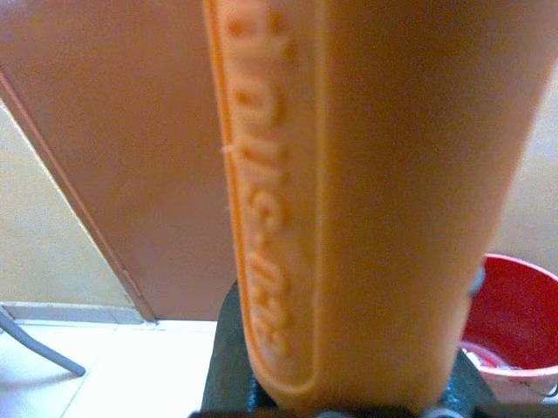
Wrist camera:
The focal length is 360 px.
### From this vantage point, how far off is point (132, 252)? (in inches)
That's 35.6 in.

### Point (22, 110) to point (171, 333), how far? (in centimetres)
approx 68.2 cm

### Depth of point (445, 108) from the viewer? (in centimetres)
Around 4.3 cm.

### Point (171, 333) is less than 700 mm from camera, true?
No

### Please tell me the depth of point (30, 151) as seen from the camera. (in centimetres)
Maybe 77.6 cm.

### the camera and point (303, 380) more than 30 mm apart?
Yes

